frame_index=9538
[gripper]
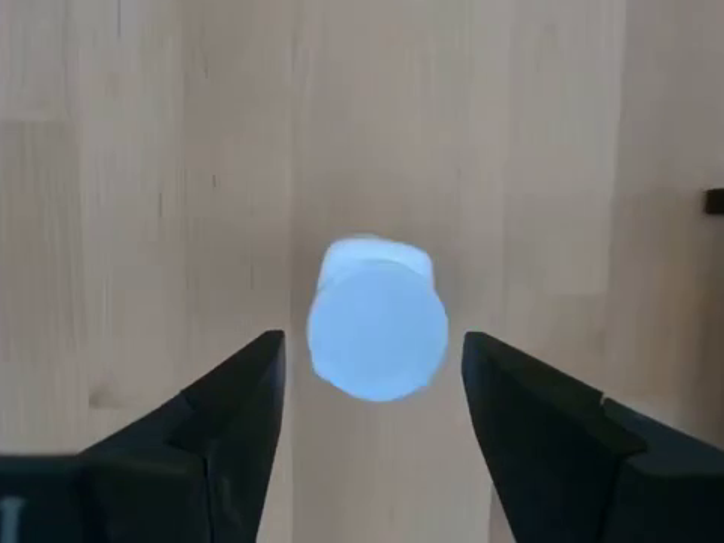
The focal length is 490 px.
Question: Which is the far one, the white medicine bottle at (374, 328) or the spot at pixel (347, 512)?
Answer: The spot at pixel (347, 512) is the more distant one.

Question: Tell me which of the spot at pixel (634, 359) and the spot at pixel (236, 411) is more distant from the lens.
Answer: The spot at pixel (634, 359).

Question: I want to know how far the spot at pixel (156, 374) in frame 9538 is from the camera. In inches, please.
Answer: Roughly 8.6 inches from the viewpoint.

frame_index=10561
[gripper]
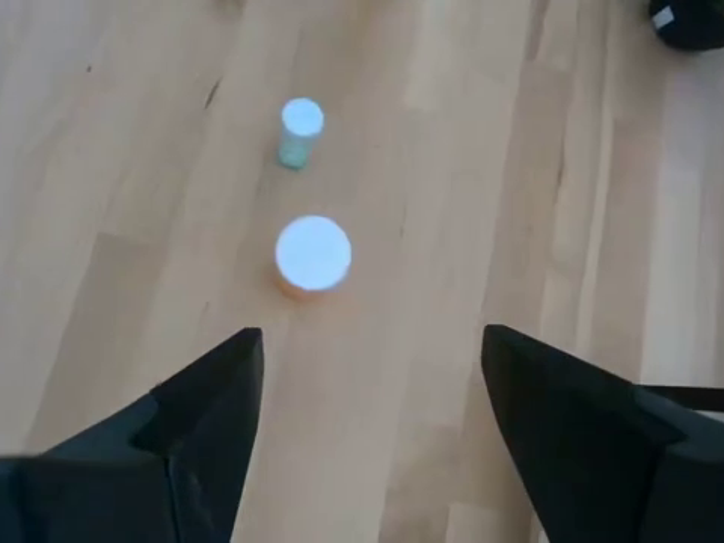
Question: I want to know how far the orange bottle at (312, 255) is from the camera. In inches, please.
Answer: The depth is 11.4 inches.

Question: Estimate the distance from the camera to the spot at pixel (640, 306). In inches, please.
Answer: 16.5 inches or so.

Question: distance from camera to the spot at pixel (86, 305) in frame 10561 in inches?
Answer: It's about 12.3 inches away.

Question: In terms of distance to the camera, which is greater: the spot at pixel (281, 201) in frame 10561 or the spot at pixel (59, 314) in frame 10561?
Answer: The spot at pixel (281, 201) in frame 10561, by depth.

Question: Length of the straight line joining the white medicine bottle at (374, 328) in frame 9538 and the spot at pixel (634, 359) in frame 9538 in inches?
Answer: Best guess: 6.0 inches.

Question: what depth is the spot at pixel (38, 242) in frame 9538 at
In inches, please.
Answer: About 8.2 inches from the camera.

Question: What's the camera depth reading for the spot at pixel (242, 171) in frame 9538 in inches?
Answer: Roughly 8.3 inches from the viewpoint.

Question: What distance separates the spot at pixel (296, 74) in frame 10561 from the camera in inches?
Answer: Its depth is about 15.0 inches.

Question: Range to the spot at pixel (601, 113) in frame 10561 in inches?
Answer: It's 17.6 inches away.

